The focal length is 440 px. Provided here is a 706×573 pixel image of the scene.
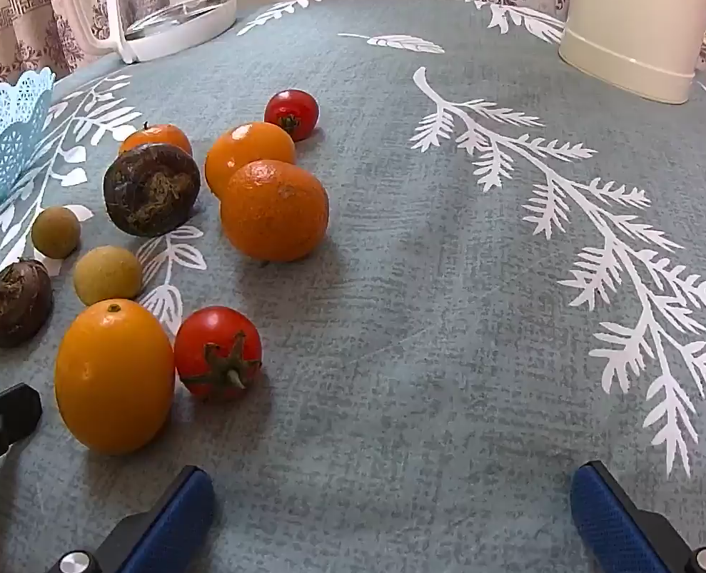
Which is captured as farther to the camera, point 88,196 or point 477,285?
point 88,196

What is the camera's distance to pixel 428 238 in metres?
0.163

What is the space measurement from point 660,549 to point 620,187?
0.580 feet

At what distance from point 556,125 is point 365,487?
21.9cm

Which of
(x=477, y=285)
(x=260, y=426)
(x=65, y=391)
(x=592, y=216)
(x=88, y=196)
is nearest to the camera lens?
(x=65, y=391)

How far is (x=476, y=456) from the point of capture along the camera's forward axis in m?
0.106

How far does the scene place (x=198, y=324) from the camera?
120 mm

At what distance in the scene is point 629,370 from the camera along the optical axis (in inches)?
4.62

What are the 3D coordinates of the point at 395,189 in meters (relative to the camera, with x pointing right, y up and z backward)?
(0.018, 0.042, -0.185)

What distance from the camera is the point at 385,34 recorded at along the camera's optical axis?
0.345 metres

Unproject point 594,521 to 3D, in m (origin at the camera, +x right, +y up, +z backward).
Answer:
(0.056, -0.053, -0.080)

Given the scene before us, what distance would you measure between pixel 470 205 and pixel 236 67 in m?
0.253

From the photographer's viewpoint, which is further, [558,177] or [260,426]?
[558,177]

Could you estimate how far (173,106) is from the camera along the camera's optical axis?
0.285 meters

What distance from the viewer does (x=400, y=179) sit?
19.0 centimetres

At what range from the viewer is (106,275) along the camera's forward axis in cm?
14.6

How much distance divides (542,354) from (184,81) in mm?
340
